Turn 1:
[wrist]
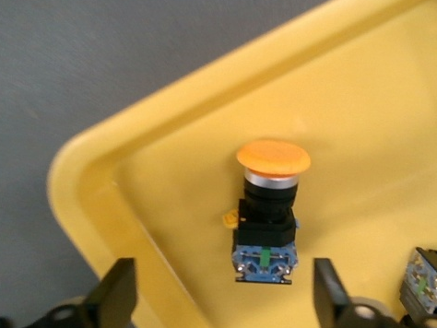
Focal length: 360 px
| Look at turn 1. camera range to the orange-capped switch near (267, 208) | 184 mm |
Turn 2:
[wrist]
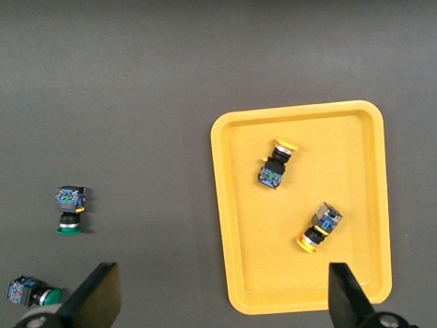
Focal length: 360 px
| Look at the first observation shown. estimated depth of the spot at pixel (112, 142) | 178 mm |
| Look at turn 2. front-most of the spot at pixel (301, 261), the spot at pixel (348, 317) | The spot at pixel (348, 317) |
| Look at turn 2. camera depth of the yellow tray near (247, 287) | 613 mm |
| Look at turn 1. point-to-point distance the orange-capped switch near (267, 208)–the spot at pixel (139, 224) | 83 mm |
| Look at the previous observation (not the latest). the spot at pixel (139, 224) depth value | 221 mm |
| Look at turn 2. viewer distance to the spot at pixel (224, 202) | 570 mm |
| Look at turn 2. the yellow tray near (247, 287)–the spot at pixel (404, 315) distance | 270 mm |
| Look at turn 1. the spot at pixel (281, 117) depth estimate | 200 mm |
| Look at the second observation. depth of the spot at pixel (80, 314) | 121 mm |
